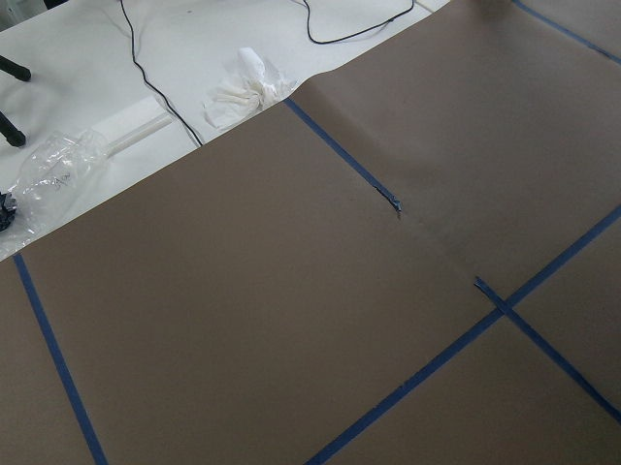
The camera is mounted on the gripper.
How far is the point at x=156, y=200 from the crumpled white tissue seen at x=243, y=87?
32.7 cm
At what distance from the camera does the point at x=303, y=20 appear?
90.6 cm
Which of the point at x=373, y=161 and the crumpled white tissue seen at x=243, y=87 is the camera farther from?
The crumpled white tissue seen at x=243, y=87
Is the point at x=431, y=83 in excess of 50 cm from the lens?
Yes
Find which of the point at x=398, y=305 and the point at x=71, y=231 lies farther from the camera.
The point at x=71, y=231
